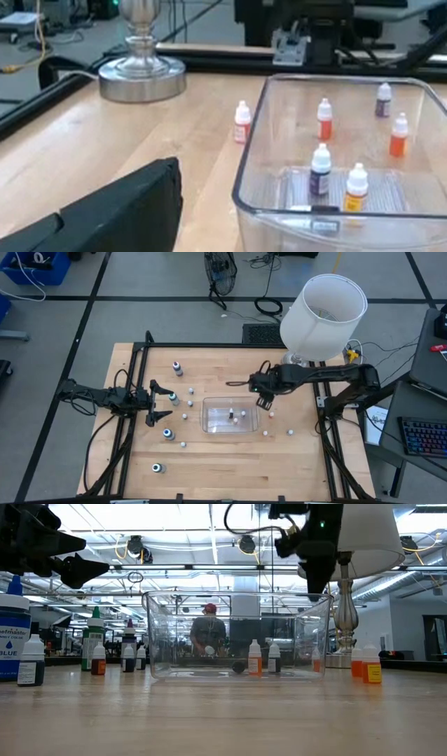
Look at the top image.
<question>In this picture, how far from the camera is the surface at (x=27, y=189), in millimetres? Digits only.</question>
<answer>474</answer>
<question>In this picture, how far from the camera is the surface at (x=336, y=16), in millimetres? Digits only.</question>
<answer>692</answer>
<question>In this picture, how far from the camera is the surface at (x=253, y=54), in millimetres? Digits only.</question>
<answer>821</answer>
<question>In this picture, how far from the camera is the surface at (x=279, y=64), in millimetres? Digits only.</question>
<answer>757</answer>
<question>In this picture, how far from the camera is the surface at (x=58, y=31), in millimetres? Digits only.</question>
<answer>4157</answer>
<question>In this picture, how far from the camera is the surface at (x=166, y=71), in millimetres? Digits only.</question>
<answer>694</answer>
